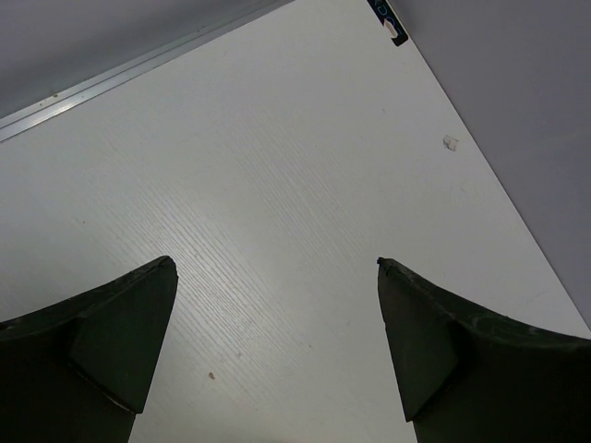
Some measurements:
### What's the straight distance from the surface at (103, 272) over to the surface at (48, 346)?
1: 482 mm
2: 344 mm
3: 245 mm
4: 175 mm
3

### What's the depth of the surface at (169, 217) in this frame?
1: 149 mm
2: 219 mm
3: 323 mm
3

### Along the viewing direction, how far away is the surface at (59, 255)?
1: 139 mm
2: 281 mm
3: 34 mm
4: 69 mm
2

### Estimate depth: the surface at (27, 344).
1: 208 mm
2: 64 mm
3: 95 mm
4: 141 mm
2

